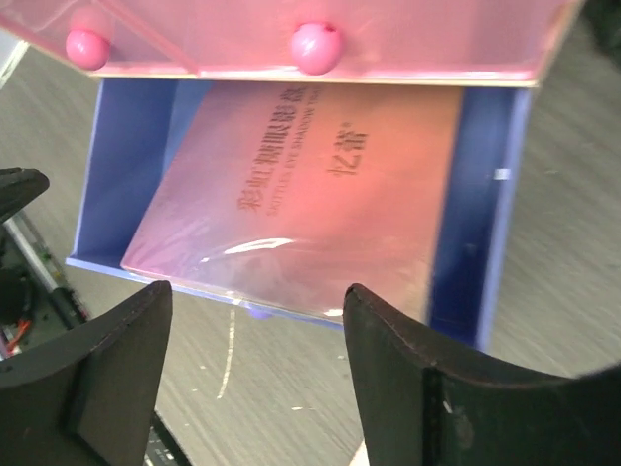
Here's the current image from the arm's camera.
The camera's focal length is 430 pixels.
[request] how far the spot at pixel (372, 257) from the spot at pixel (583, 111)
(1) 14.8in
(2) 5.0in
(3) 25.5in
(4) 8.6in
[reply] (4) 8.6in
[request] how far the spot at pixel (532, 355) from the spot at pixel (565, 39)
(1) 6.0in
(2) 8.6in
[reply] (2) 8.6in
[request] how far the spot at pixel (380, 107) from the spot at pixel (298, 390)
(1) 9.2in
(2) 19.9in
[reply] (1) 9.2in
[request] What is the distance between the camera and the spot at pixel (308, 362)?
(1) 13.8in
(2) 6.0in
(3) 9.1in
[reply] (1) 13.8in
[request] Can you tell me which is farther away, the spot at pixel (298, 390) or the spot at pixel (380, 107)?
(1) the spot at pixel (380, 107)
(2) the spot at pixel (298, 390)
[reply] (2) the spot at pixel (298, 390)
